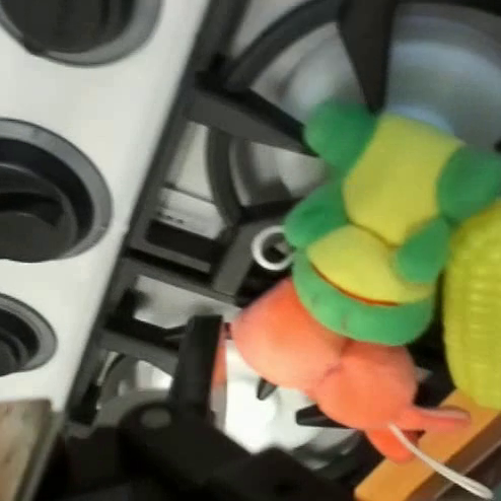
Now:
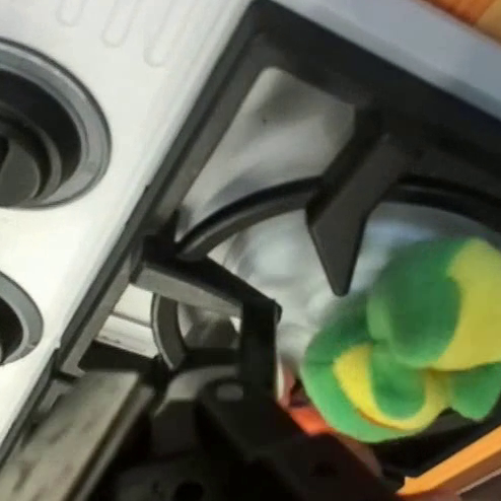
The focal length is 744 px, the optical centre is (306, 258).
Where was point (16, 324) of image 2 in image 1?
[89, 202]
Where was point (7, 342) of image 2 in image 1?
[82, 220]
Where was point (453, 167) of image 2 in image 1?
out of view
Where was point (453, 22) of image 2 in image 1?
out of view
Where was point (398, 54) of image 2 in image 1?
out of view
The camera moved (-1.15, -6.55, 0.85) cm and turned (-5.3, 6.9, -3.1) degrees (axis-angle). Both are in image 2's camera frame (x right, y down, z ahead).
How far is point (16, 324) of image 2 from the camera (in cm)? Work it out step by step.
Same point in image 1: (89, 202)
Lens distortion: small
Corrected for the turn = (89, 202) rotated by (5.3, -6.9, 3.1) degrees = (-10, 113)
Parallax in y = 113 - 324 = -211 px
Pixels from centre = 113 - 258 = -145 px
Depth = (focal length · move down - pixels from centre · move ahead) / parallax = (744 · (-6.55) - (-145) · 0.85) / (-211) = (-4873.2 - (-123.25)) / (-211) = -4749.95 / (-211) = 22.5 cm
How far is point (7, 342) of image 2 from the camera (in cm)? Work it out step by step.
Same point in image 1: (82, 220)
Lens distortion: small
Corrected for the turn = (82, 220) rotated by (5.3, -6.9, 3.1) degrees = (-18, 132)
Parallax in y = 132 - 342 = -210 px
Pixels from centre = 132 - 258 = -126 px
Depth = (focal length · move down - pixels from centre · move ahead) / parallax = (744 · (-6.55) - (-126) · 0.85) / (-210) = (-4873.2 - (-107.1)) / (-210) = -4766.1 / (-210) = 22.7 cm
